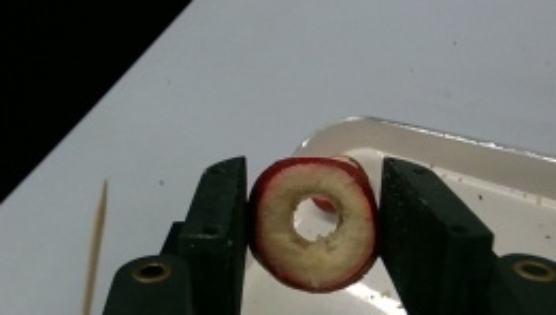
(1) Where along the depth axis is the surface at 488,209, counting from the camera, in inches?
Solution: That's 7.5 in.
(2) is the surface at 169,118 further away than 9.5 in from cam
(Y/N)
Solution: Y
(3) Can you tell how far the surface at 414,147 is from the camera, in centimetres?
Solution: Looks like 22.4 cm.
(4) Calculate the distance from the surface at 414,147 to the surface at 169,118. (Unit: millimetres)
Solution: approx 238 mm
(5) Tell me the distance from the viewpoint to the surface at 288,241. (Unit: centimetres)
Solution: Depth: 8.2 cm.
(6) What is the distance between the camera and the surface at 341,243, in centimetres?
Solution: I'd say 8.1 cm.
